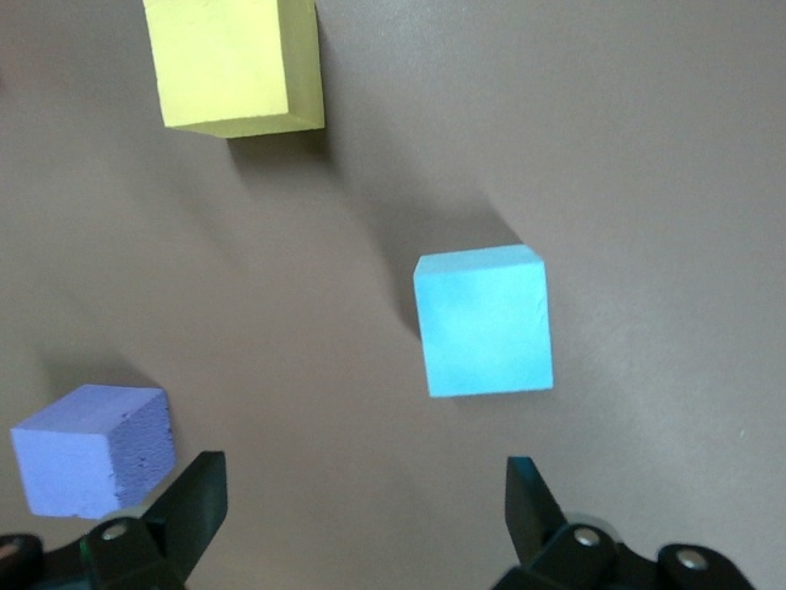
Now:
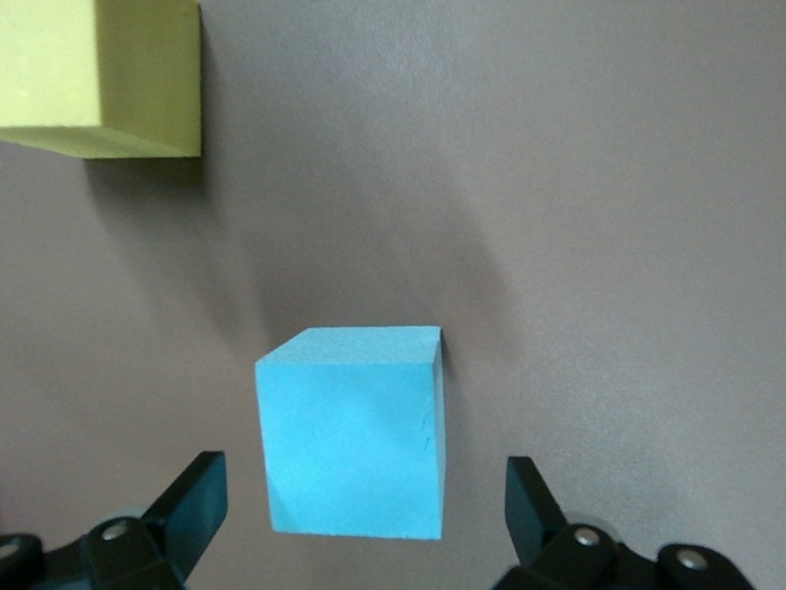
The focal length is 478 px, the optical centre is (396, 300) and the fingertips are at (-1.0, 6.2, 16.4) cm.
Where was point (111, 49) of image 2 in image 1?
[288, 53]
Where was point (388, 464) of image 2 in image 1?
[514, 338]
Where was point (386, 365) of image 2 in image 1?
[510, 269]
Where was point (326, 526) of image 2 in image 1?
[468, 388]
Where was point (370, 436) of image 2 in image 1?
[500, 319]
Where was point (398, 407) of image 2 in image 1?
[520, 297]
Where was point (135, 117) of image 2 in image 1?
[299, 102]
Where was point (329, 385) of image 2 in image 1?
[469, 286]
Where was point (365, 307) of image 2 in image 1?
[465, 237]
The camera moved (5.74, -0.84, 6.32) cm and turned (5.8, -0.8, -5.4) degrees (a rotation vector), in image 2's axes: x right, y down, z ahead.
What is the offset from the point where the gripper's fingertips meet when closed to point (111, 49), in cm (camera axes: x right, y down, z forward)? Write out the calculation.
Same point in image 1: (288, 53)
Lens distortion: small
Without the rotation = (288, 53) rotated by (-5.8, 0.8, 5.4) degrees = (320, 104)
Disparity in x = 320 - 111 = 209 px
Pixels from centre = 320 - 396 = -76 px
Depth = (focal length × move right - pixels from centre × move ahead) / disparity = (478 × 5.74 - (-76) × 6.32) / 209 = (2743.72 - (-480.32)) / 209 = 3224.04 / 209 = 15.4 cm
Right of the camera ≈ -9.3 cm
Down from the camera ≈ -8.2 cm
From the fingertips = (right, down, depth) - fingertips = (-9.3, -8.2, 15.4) - (-1.0, 6.2, 16.4) = (-8.3, -14.4, -1.0) cm
Between the fingers? no
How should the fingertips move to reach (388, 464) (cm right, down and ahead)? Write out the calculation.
Same point in image 1: (514, 338)
Lens distortion: small
Without the rotation = (514, 338) rotated by (-5.8, 0.8, 5.4) degrees = (516, 399)
Disparity in x = 516 - 388 = 128 px
Pixels from centre = 516 - 396 = 120 px
Depth = (focal length × move right - pixels from centre × move ahead) / disparity = (478 × 5.74 - 120 × 6.32) / 128 = (2743.72 - 758.4) / 128 = 1985.32 / 128 = 15.5 cm
Right of the camera = (x - centre x) × depth / focal length = (388 - 396) × 15.5 / 478 = -0.3 cm
Down from the camera = (y - centre y) × depth / focal length = (464 - 300) × 15.5 / 478 = 5.3 cm
From the fingertips = (right, down, depth) - fingertips = (-0.3, 5.3, 15.5) - (-1.0, 6.2, 16.4) = (0.7, -0.9, -0.9) cm
Between the fingers? yes
